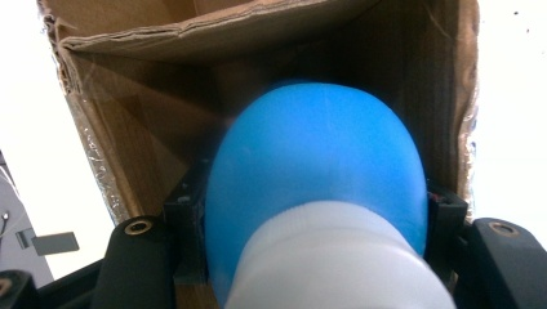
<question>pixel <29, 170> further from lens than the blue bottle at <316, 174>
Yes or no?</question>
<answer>Yes.</answer>
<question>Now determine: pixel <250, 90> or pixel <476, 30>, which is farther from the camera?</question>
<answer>Pixel <250, 90>.</answer>
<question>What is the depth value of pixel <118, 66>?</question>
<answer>9 centimeters.</answer>
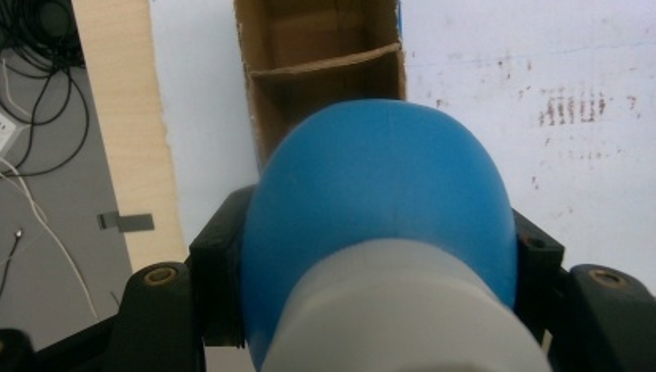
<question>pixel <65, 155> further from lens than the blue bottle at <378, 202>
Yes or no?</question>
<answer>Yes.</answer>
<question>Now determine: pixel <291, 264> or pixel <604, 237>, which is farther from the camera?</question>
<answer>Pixel <604, 237>.</answer>
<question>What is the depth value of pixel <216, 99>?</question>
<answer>39 centimeters.</answer>
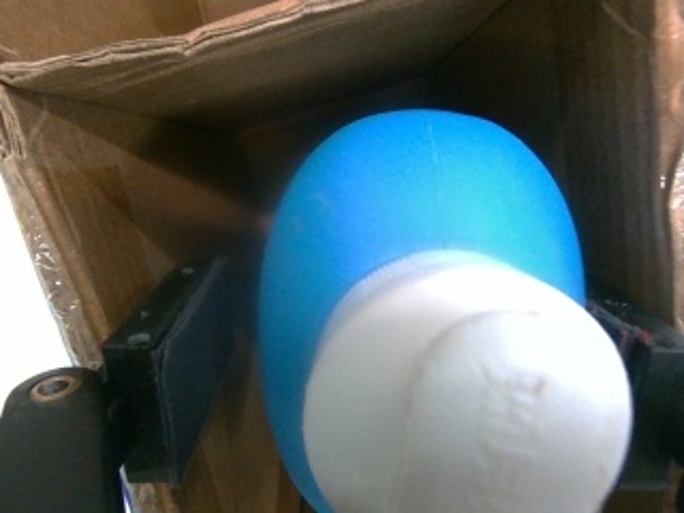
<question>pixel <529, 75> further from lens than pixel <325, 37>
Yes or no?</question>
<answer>Yes.</answer>
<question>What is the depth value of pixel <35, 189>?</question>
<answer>7 centimeters.</answer>
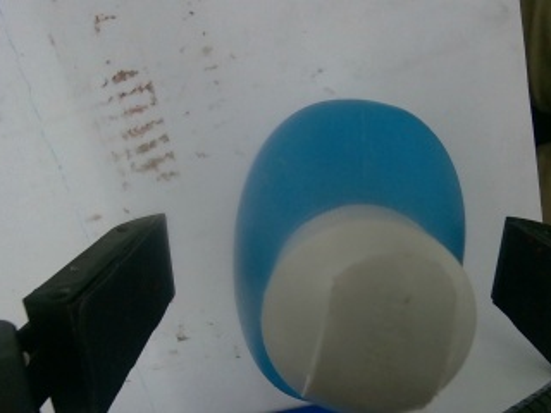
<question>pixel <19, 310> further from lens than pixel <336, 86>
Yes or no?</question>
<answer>Yes.</answer>
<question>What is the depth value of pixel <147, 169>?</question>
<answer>25 centimeters.</answer>
